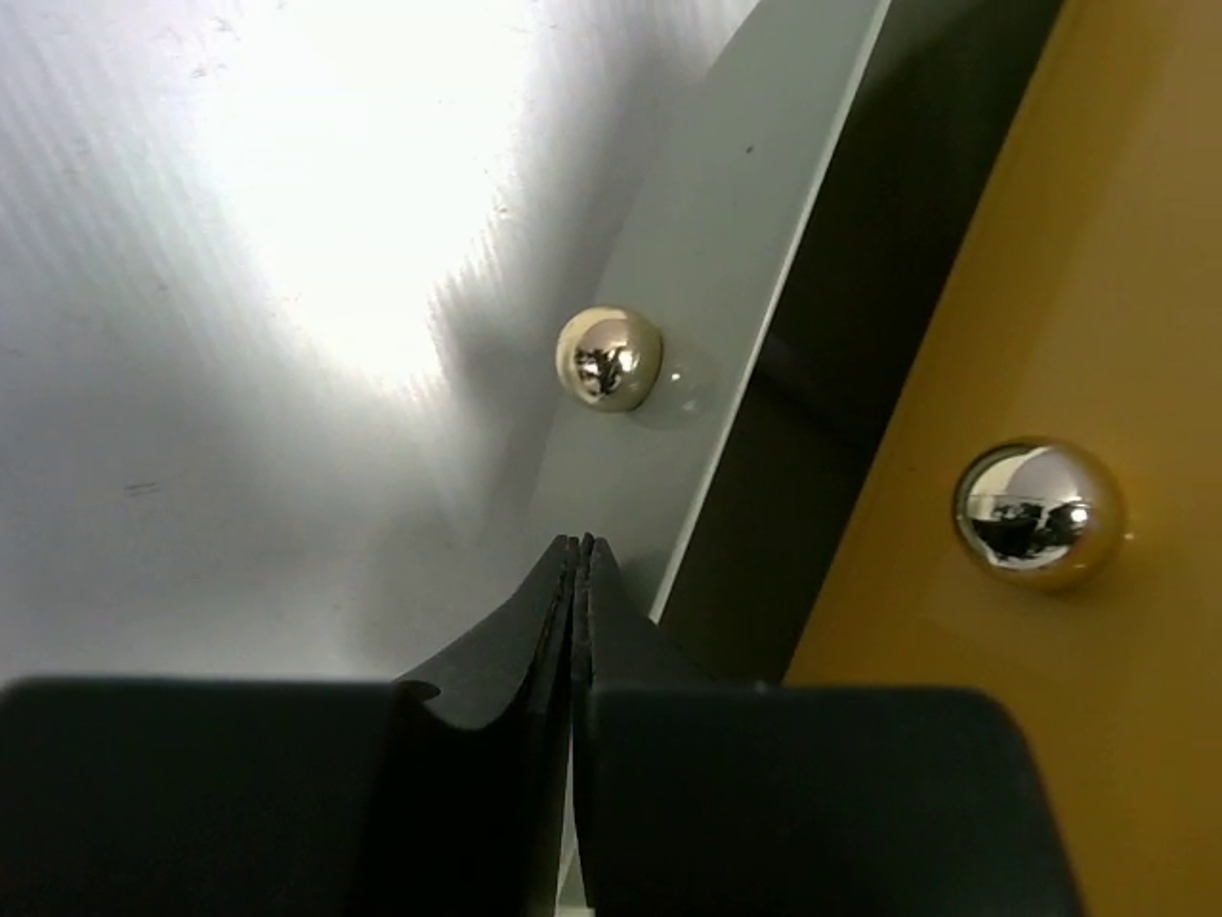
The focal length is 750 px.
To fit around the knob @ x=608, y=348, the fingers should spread 21 mm.
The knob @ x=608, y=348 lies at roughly 145 mm from the camera.
